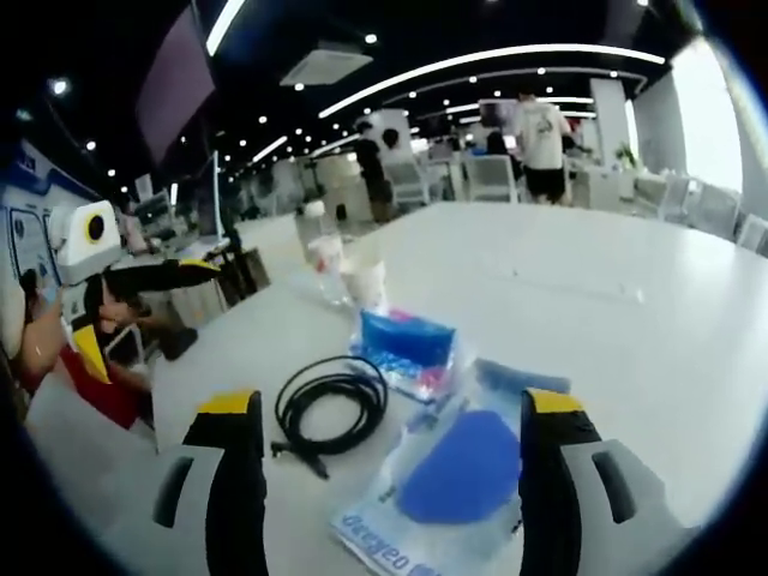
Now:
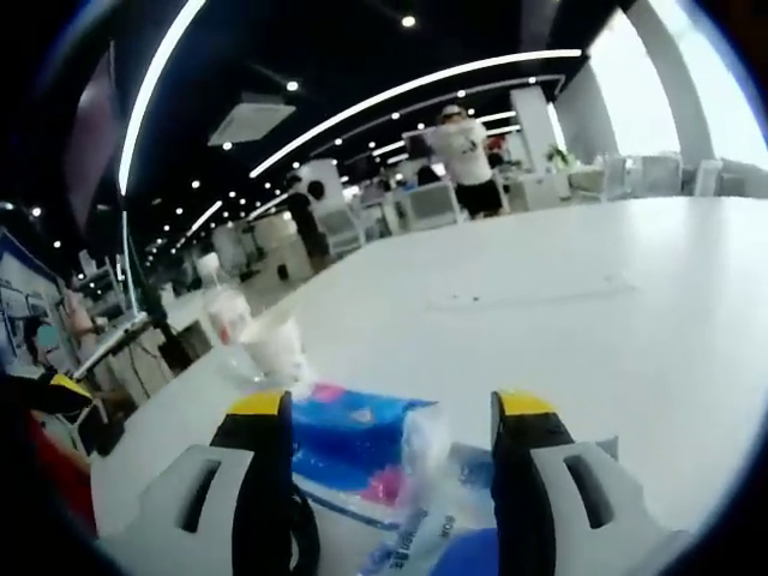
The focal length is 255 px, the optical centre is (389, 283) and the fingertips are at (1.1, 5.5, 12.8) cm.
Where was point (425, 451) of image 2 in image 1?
[460, 358]
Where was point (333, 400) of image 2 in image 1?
[403, 319]
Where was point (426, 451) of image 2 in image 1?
[460, 358]
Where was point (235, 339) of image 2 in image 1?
[332, 269]
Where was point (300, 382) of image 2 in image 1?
[379, 306]
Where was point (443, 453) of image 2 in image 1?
[470, 361]
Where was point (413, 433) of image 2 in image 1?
[455, 347]
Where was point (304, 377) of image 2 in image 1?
[382, 303]
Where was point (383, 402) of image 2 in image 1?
[438, 325]
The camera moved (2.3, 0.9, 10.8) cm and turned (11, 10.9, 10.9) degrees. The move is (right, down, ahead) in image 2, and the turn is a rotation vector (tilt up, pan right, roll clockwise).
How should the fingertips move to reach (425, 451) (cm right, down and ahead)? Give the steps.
In image 1: (460, 358)
Lens distortion: too large to triangulate
Depth by eye ≈ 13.5 cm
Right of the camera ≈ 2.3 cm
Down from the camera ≈ 10.7 cm
Offset = (right, down, depth) - fingertips = (2.3, 10.7, 13.5) - (1.1, 5.5, 12.8) = (1.2, 5.2, 0.7) cm
Between the fingers? no
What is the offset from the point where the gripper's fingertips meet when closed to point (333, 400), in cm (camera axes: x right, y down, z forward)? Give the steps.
In image 1: (403, 319)
Lens distortion: too large to triangulate
Depth by eye ≈ 18.6 cm
Right of the camera ≈ -4.5 cm
Down from the camera ≈ 9.4 cm
Offset = (right, down, depth) - fingertips = (-4.5, 9.4, 18.6) - (1.1, 5.5, 12.8) = (-5.6, 3.9, 5.8) cm
Between the fingers? no
